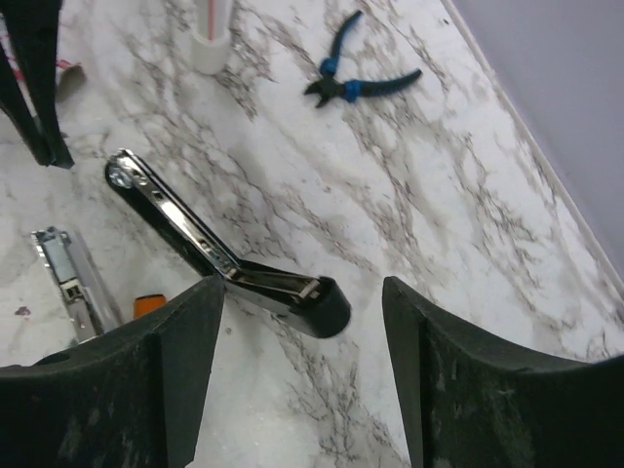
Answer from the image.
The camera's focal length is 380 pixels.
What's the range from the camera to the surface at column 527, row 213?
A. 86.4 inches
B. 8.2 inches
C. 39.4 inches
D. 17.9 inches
D
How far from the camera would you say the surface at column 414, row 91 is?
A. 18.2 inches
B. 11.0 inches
A
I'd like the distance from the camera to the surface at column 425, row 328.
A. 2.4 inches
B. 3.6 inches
B
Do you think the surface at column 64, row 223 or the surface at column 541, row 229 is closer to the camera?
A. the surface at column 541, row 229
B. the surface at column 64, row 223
B
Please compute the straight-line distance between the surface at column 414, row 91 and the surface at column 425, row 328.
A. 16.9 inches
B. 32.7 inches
A
